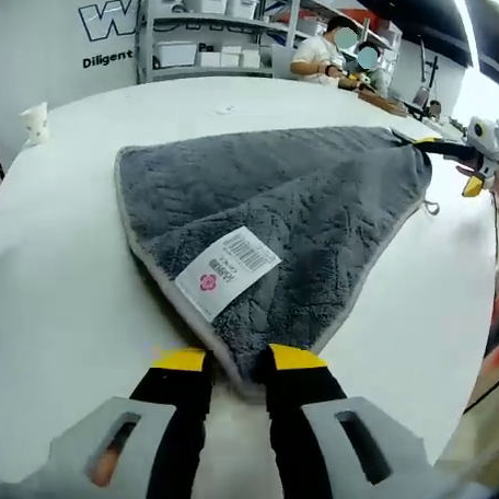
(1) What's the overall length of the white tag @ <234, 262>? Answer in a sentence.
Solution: It's 5.2cm long.
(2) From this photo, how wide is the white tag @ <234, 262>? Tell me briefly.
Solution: 3.0cm, roughly.
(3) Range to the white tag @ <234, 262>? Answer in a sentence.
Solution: Its depth is about 12.2cm.
